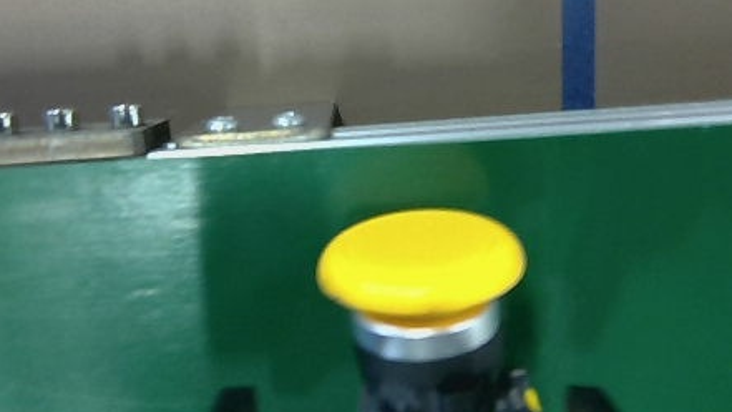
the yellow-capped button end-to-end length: 4 cm
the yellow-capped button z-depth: 15 cm
